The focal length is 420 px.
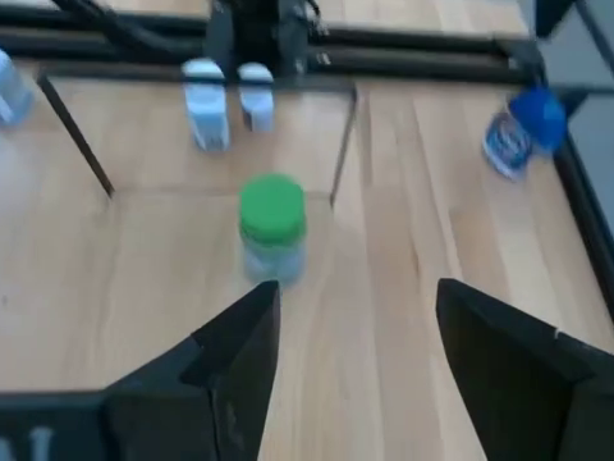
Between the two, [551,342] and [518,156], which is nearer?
[551,342]

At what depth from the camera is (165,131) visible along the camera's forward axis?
1.562ft

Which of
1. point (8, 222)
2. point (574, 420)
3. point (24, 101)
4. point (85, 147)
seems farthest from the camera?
point (24, 101)

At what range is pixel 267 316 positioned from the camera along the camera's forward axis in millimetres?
84

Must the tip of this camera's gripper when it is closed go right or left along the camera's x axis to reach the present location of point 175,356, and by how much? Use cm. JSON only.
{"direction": "left", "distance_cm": 3.6}

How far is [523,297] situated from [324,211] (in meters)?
0.218

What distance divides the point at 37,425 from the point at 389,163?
46.4 centimetres

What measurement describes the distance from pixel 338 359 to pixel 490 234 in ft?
0.698

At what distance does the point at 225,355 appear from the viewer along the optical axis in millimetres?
67

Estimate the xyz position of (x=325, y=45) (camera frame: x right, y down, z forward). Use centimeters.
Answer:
(2.5, -24.6, 55.0)

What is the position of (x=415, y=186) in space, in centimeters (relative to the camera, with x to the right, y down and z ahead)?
(12.2, -5.0, 46.2)

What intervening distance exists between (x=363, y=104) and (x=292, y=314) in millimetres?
297

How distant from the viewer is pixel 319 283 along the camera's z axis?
0.355m

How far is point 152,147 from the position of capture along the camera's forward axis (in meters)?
0.464

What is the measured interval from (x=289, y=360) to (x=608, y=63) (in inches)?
92.38

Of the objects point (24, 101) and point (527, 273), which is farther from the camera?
point (24, 101)

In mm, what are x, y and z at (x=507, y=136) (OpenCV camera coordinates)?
(217, -102, 439)

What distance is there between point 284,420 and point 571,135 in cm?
45.9

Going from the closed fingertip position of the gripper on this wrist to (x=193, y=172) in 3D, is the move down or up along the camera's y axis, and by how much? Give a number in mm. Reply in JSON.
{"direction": "up", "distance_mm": 81}

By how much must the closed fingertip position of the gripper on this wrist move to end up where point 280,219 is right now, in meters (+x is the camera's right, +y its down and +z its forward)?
(-0.032, -0.025, 0.161)

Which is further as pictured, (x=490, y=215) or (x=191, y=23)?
(x=191, y=23)

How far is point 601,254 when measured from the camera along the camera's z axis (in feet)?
1.367

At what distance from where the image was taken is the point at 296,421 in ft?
0.997

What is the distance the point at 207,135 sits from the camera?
17.64 inches

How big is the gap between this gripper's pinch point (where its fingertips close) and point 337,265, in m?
0.302

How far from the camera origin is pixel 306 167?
0.466 meters

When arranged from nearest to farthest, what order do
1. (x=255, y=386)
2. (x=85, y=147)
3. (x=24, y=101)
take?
(x=255, y=386) → (x=85, y=147) → (x=24, y=101)
